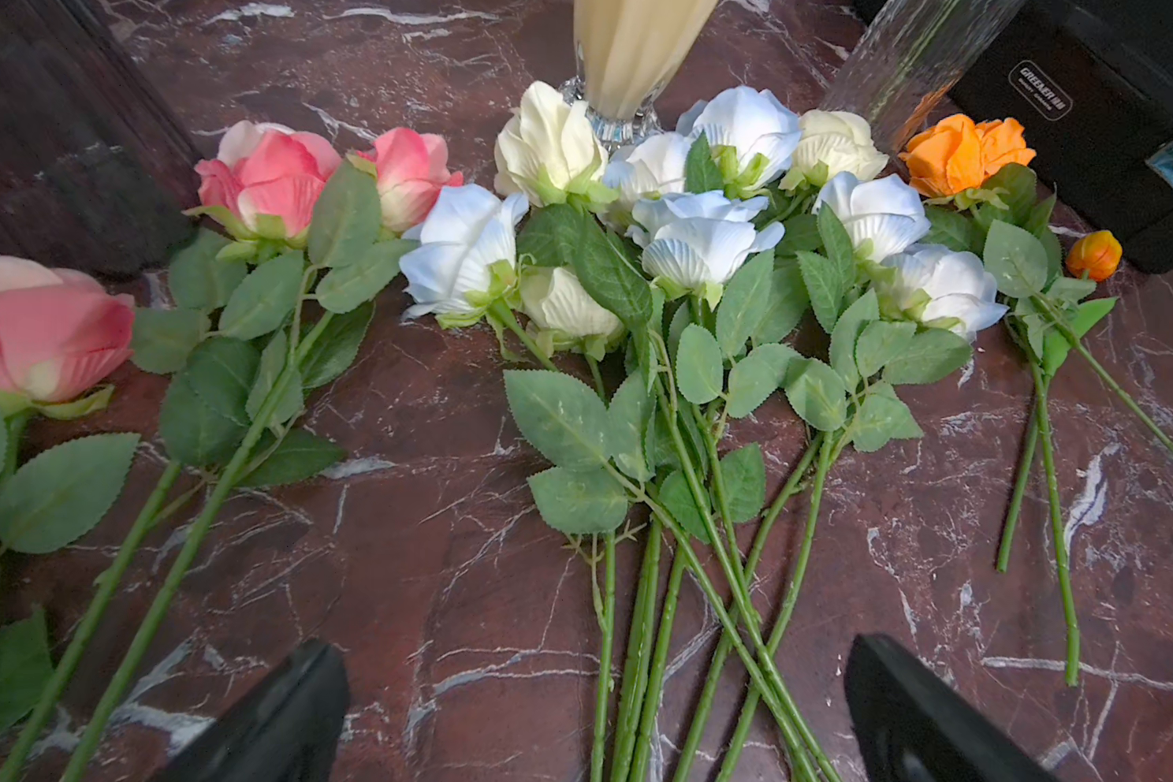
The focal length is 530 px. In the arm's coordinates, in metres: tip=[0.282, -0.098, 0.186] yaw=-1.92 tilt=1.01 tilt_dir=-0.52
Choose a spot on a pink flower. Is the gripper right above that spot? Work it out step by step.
Pink flower: at (26, 328)
Where the gripper would land: (497, 669)
Error right in the image ≈ -0.206 m
Error up in the image ≈ 0.113 m
Image right, in the arm's axes = (cos(yaw), sin(yaw)) = (cos(-1.92), sin(-1.92)) = (-0.342, -0.940)
Image up, in the arm's axes = (-sin(yaw), cos(yaw)) = (0.940, -0.342)
Move = error right × image right + error up × image up = -0.206 × (-0.342, -0.940) + 0.113 × (0.940, -0.342) = (0.177, 0.155) m
Goal = tip + move = (0.282, -0.098) + (0.177, 0.155) = (0.459, 0.057) m
Distance to move = √(0.177² + 0.155²) = 0.235 m
Lined up (within 0.02 m)? 0.235 ≥ 0.02, so no
